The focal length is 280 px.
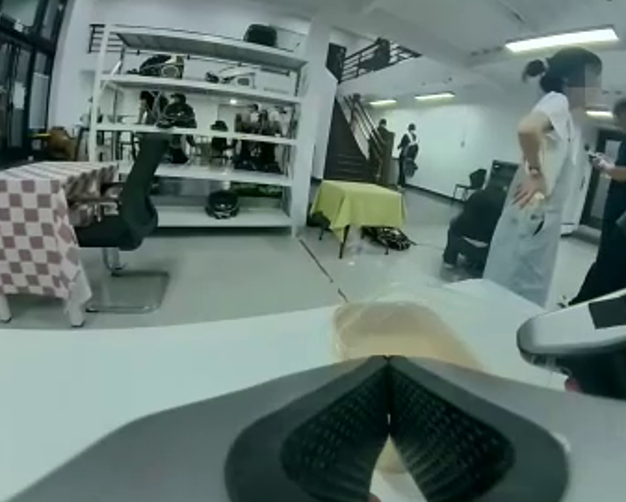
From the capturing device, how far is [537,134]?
64.9 centimetres

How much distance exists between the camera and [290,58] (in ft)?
8.384

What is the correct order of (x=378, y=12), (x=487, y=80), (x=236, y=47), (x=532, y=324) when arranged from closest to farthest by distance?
(x=532, y=324) → (x=236, y=47) → (x=378, y=12) → (x=487, y=80)

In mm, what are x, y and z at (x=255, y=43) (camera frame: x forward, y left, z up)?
(2433, 679, 2010)

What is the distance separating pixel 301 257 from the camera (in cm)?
271.0

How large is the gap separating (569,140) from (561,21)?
288.5cm

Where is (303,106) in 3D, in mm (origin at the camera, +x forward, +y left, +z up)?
(3044, 167, 1644)

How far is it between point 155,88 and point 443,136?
4.895 meters

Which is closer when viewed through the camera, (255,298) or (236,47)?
(255,298)

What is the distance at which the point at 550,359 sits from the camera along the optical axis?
0.139m

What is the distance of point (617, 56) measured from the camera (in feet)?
5.320

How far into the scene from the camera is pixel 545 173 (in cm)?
74.5

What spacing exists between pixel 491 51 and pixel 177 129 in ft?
14.349

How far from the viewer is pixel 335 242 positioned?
3164 mm

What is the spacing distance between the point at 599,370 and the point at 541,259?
3.279 feet

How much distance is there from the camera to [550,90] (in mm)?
721

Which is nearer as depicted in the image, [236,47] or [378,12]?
[236,47]

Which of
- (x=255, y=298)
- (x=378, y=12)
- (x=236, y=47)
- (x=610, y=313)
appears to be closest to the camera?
(x=610, y=313)

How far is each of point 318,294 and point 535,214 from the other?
5.104 ft

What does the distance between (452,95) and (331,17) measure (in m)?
3.045

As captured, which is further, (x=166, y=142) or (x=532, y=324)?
(x=166, y=142)

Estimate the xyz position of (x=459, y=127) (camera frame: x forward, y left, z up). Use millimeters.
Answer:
(4573, -2748, 2417)

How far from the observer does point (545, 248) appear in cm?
82.5
